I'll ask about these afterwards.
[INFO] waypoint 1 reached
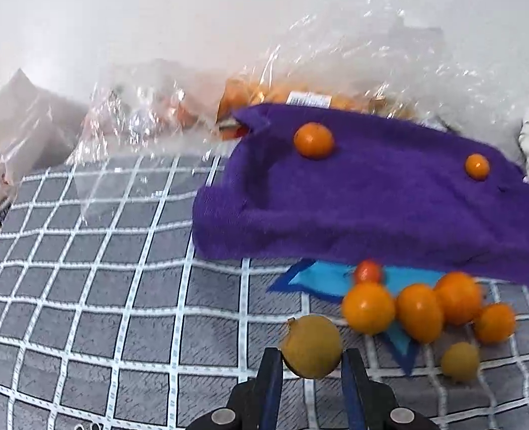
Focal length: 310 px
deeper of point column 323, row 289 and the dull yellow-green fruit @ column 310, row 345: point column 323, row 289
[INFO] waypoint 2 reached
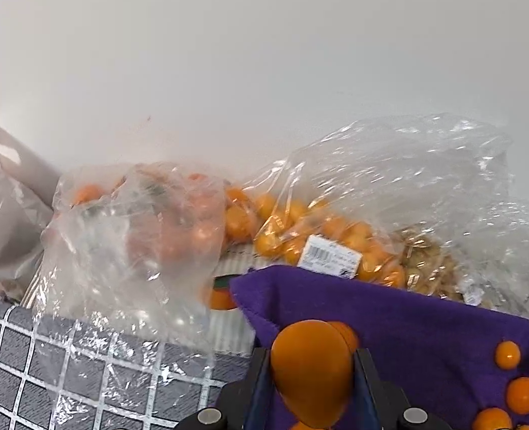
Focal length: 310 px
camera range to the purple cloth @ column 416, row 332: 264 millimeters
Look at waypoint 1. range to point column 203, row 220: 212 millimeters
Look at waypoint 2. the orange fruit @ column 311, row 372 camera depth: 94 millimeters
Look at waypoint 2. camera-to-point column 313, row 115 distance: 333 millimeters
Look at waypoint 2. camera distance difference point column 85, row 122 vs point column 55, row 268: 136 millimeters
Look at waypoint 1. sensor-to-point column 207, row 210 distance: 210 millimeters
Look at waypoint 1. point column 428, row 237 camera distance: 204 millimeters
